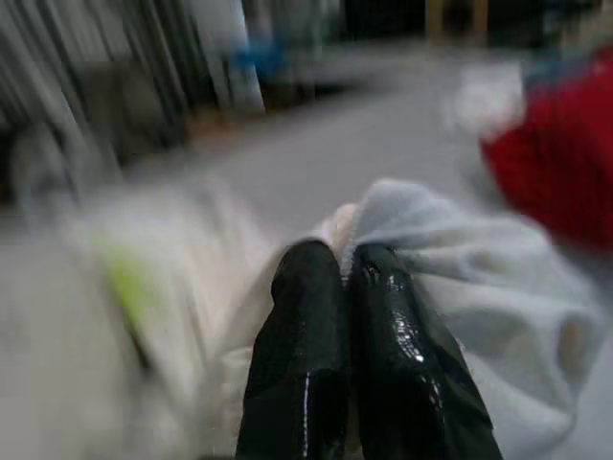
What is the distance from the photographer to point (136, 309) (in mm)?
262

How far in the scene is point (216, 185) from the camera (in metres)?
0.544

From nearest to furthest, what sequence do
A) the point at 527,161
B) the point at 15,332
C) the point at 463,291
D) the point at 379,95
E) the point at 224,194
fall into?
the point at 463,291 < the point at 15,332 < the point at 527,161 < the point at 224,194 < the point at 379,95

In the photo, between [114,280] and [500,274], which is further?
[114,280]

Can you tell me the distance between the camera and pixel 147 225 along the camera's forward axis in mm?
367

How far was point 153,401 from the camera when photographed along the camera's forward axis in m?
0.231

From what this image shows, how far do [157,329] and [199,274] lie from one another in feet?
0.204

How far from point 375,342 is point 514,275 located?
0.062 meters

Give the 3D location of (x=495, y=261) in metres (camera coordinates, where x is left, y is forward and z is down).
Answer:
(-0.052, 0.106, 0.008)

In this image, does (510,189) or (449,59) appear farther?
(449,59)

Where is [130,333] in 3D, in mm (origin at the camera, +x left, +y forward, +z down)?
(123, 264, 70)

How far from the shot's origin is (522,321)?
10.0 centimetres

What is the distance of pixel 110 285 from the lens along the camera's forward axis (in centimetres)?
27.7

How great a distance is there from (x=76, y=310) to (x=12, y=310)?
35 mm

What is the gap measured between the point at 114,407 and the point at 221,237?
0.616 ft

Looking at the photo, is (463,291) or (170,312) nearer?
(463,291)

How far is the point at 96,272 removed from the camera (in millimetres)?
279

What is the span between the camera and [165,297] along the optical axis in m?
0.267

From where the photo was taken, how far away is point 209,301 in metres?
0.275

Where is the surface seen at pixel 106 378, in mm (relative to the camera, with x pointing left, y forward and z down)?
(125, 236, 91)

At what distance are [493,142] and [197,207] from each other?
33.2cm

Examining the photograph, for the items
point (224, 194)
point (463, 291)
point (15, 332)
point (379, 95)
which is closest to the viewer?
point (463, 291)
